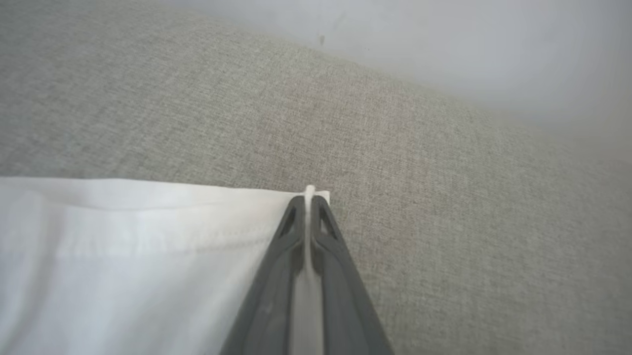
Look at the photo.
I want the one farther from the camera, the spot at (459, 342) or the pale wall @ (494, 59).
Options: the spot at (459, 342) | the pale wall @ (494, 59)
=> the pale wall @ (494, 59)
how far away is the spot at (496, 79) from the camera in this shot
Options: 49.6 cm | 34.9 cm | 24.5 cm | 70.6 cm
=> 24.5 cm
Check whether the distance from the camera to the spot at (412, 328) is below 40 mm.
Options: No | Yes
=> No
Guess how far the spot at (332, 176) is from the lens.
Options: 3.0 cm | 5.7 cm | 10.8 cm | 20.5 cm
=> 10.8 cm
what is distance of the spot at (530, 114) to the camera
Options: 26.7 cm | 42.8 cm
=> 26.7 cm
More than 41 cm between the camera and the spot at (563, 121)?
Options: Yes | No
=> No
